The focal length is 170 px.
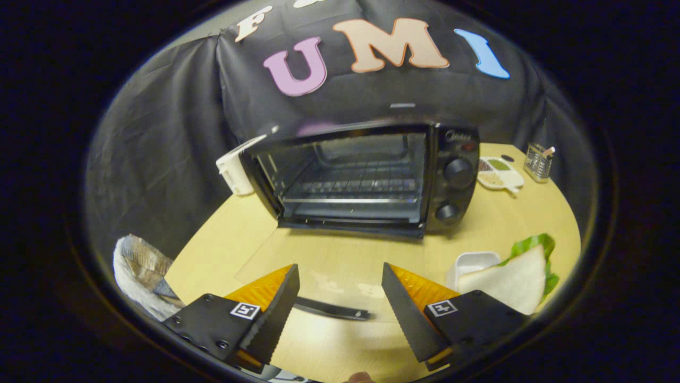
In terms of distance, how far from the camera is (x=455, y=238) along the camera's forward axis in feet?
0.804

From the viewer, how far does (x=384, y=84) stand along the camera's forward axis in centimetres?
48.9

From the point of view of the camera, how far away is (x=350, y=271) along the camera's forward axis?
25.4 cm

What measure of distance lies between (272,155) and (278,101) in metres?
0.573

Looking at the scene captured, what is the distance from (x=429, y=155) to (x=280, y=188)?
0.266 meters

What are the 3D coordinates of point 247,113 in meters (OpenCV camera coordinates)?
(-0.494, -0.502, 0.689)

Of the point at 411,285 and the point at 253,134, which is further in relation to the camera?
the point at 253,134

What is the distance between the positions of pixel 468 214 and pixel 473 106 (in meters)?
0.506

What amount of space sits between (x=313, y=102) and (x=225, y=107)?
519mm

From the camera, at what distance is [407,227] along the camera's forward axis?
26.2 cm

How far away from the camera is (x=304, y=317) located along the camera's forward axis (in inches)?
8.00

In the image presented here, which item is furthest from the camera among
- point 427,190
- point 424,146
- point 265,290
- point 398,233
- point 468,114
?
point 468,114

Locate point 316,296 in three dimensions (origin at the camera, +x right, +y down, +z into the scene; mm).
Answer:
(-43, 175, 231)

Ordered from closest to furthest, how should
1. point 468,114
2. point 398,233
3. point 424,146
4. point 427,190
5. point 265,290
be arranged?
point 265,290 → point 424,146 → point 427,190 → point 398,233 → point 468,114

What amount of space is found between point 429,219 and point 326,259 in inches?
7.23

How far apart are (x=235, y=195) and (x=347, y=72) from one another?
671 mm

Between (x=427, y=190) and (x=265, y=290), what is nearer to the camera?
(x=265, y=290)

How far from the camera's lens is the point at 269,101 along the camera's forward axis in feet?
2.103

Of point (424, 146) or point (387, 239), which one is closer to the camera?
point (424, 146)

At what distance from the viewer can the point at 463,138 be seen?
0.143m

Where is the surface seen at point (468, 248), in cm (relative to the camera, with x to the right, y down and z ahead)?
(20.5, 9.4, 22.2)

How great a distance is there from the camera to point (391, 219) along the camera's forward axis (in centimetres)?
27.3

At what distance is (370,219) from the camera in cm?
28.6
